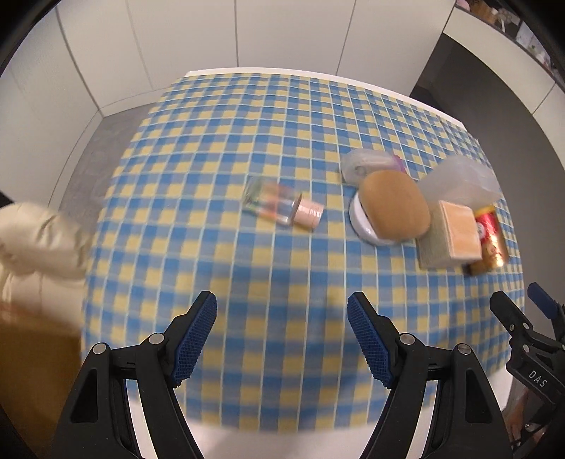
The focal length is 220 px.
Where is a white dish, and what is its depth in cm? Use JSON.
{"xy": [360, 226], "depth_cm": 16.8}
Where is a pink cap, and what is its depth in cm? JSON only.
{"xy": [308, 214], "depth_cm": 15.9}
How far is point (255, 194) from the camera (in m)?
0.18
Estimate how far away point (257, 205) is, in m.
0.18
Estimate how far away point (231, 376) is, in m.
0.13
